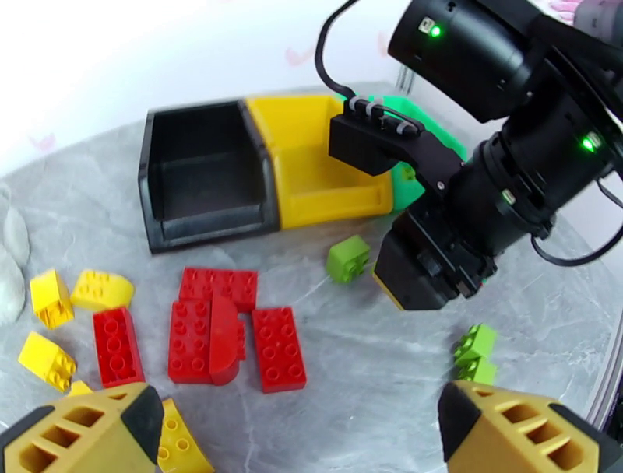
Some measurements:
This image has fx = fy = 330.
### If x-coordinates increased from the right edge toward the left edge, would the red lego @ (113,326) have a higher x-coordinate than the green lego @ (346,258)?
yes

### If image x increased to the left instead, would the x of the green lego @ (346,258) minus the x of the green brick @ (481,372) be negative or positive?
positive

### Which is safer from a crop that removes the top part of the photo, the green brick @ (481,372) or the green lego @ (346,258)?
the green brick

### To bring the green brick @ (481,372) horizontally closer to the red lego @ (113,326), is moving it leftward in the image the wrong way?
no

